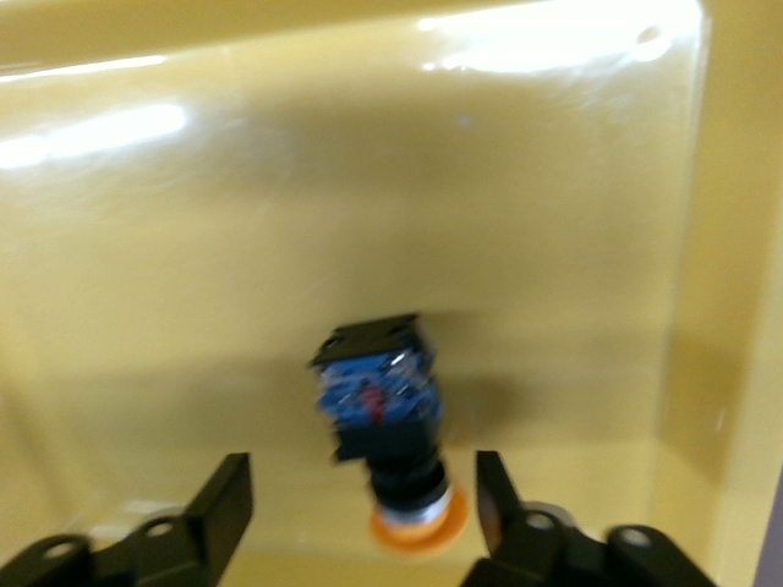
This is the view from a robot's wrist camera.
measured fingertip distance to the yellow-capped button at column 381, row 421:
2.3 centimeters.
